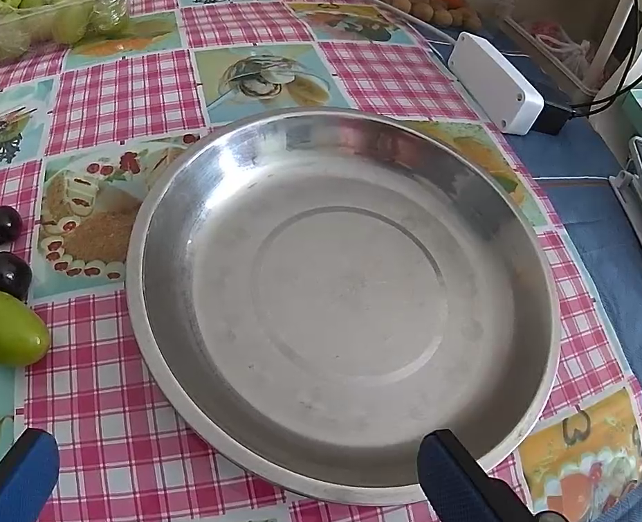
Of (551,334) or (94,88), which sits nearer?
(551,334)

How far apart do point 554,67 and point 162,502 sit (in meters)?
0.673

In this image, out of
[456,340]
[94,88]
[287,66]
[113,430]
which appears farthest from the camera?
[287,66]

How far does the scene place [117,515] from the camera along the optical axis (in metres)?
0.147

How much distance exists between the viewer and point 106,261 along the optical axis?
8.59 inches

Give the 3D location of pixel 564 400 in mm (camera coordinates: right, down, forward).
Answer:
(154, 77, 219)

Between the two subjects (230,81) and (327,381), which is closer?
(327,381)

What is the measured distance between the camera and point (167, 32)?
0.367 m

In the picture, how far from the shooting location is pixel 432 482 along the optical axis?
0.096 metres

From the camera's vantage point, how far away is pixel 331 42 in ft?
1.275

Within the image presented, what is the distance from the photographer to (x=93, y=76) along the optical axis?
1.033 feet

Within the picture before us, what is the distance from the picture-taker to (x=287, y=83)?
33.7 centimetres

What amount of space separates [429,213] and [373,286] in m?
0.073

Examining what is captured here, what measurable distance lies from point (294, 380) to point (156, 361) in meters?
0.070

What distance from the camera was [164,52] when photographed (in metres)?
0.343

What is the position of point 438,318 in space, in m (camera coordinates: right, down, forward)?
(0.068, 0.031, 0.235)

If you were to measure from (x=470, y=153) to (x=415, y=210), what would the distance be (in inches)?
3.85

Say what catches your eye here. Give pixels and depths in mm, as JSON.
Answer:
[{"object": "white box", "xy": [497, 82], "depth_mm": 349}, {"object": "bare steel plate", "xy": [342, 307], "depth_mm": 228}]
